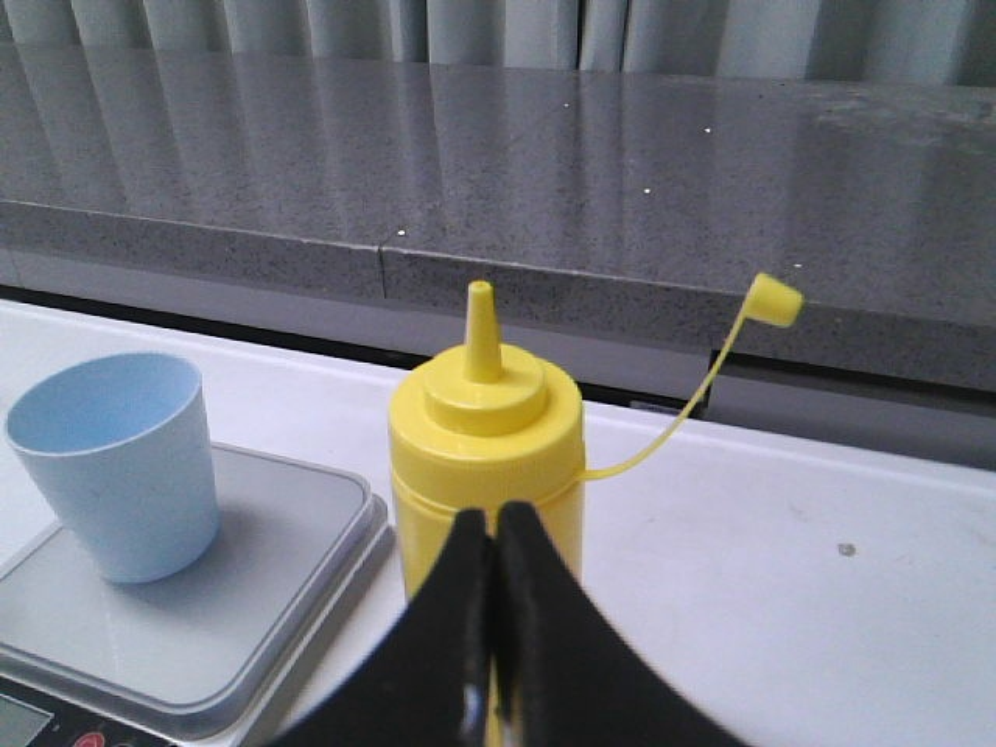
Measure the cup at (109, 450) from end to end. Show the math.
Actual span ≈ 9.9 cm
Edges: (97, 361), (128, 581)
Apparent span = √((128 − 97)² + (581 − 361)²) = 222 px
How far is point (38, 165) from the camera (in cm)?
70.3
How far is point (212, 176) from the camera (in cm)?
66.4
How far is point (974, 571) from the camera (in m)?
0.389
